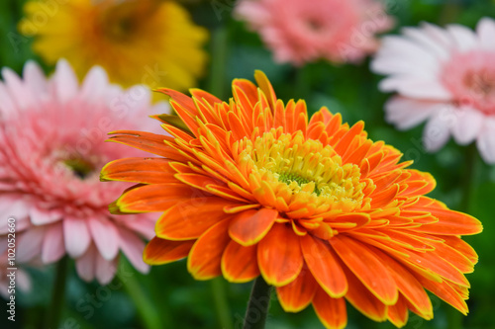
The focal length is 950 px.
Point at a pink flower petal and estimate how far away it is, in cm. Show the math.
Location: (409, 112)
Edges: (386, 114), (441, 106)
Span in pixels = sqrt((441 - 386)**2 + (114 - 106)**2) = 56 px
True span ~ 2.1 cm
Depth = focal length * true span / span in pixels = 950 * 2.1 / 56 = 35.6 cm
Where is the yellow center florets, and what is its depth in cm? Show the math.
Location: (303, 171)
Edges: (243, 145), (363, 196)
Span in pixels = sqrt((363 - 243)**2 + (196 - 145)**2) = 130 px
True span ~ 3.7 cm
Depth = focal length * true span / span in pixels = 950 * 3.7 / 130 = 27.0 cm
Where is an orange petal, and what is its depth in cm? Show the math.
Location: (191, 218)
Edges: (155, 231), (228, 204)
Span in pixels = sqrt((228 - 155)**2 + (231 - 204)**2) = 78 px
True span ~ 1.9 cm
Depth = focal length * true span / span in pixels = 950 * 1.9 / 78 = 23.1 cm
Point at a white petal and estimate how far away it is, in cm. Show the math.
Location: (416, 88)
Edges: (380, 82), (450, 95)
Span in pixels = sqrt((450 - 380)**2 + (95 - 82)**2) = 71 px
True span ~ 2.7 cm
Depth = focal length * true span / span in pixels = 950 * 2.7 / 71 = 36.1 cm
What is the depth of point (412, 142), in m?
0.434
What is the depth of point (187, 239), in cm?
23.3
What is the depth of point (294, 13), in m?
0.479
